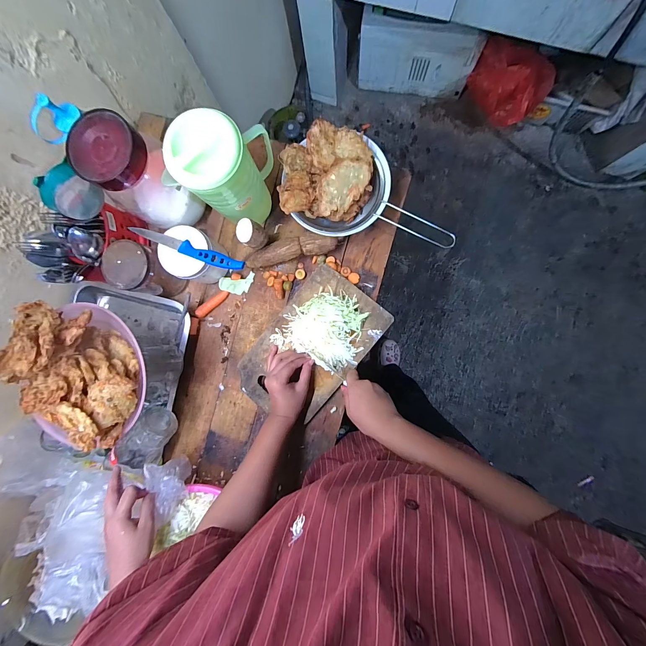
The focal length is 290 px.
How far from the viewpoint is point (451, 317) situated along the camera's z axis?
50.87 inches

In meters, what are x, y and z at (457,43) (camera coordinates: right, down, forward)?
(0.495, -1.030, 1.074)

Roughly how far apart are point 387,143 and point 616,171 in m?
0.952

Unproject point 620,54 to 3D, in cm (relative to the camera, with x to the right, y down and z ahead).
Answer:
(81.4, -73.4, 79.6)

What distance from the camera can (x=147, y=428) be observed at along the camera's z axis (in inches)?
20.84

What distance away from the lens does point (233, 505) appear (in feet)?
1.413

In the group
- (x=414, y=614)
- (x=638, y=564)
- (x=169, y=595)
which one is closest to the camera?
(x=414, y=614)

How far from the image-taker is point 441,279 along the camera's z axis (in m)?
1.289

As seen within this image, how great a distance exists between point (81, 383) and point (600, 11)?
142.1 centimetres

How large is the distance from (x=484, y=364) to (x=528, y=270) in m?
0.452

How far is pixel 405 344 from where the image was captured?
1.303 meters

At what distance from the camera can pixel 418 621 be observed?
0.183 metres

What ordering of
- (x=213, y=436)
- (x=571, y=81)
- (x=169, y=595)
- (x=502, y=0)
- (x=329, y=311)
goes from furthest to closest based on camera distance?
(x=571, y=81) > (x=502, y=0) > (x=213, y=436) > (x=329, y=311) > (x=169, y=595)

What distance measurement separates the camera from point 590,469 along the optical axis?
125.9 cm

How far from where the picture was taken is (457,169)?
4.201ft

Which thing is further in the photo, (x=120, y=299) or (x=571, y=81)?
(x=571, y=81)

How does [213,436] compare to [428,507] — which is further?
[213,436]

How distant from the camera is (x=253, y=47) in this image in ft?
3.236

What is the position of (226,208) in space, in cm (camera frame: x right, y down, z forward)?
(-16.0, -18.9, 47.9)

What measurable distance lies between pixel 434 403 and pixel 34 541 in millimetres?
1288

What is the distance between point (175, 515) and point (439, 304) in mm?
1179

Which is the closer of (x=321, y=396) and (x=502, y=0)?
(x=321, y=396)

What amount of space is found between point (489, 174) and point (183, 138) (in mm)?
1345
